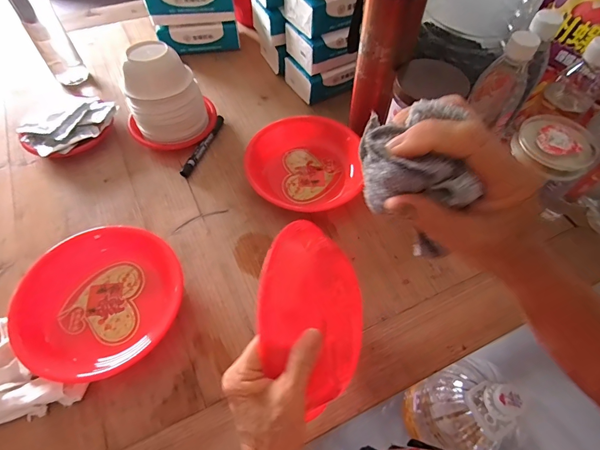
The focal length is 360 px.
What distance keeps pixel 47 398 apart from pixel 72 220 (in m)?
0.252

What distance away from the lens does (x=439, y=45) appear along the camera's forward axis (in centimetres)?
56.6

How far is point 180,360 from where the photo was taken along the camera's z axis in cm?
43.0

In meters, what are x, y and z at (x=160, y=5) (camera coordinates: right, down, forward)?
(-0.250, -0.393, 0.660)

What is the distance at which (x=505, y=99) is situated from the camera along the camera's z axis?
45.3 centimetres

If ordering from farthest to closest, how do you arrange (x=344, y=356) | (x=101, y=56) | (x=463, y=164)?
(x=101, y=56), (x=344, y=356), (x=463, y=164)

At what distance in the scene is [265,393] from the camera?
0.269 m

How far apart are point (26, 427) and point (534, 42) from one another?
70.4cm

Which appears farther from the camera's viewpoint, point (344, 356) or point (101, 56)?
point (101, 56)

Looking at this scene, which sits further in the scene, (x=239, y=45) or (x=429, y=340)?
(x=239, y=45)

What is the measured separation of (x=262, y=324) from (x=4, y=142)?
24.20 inches

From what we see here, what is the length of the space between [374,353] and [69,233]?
0.460 metres

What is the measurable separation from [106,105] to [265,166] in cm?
30.3

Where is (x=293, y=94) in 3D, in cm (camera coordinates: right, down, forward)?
(-1.1, -24.4, 68.0)

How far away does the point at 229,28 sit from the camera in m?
0.719

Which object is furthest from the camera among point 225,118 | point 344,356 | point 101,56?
point 101,56

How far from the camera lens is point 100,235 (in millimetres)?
448

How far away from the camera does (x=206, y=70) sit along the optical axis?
727mm

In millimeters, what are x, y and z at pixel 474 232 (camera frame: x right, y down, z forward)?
(102, 5, 205)

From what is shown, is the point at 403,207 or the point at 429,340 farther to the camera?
the point at 429,340

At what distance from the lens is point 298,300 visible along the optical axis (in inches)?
11.83

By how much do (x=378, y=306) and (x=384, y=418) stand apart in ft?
3.304

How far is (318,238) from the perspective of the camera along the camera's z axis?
36.6 cm
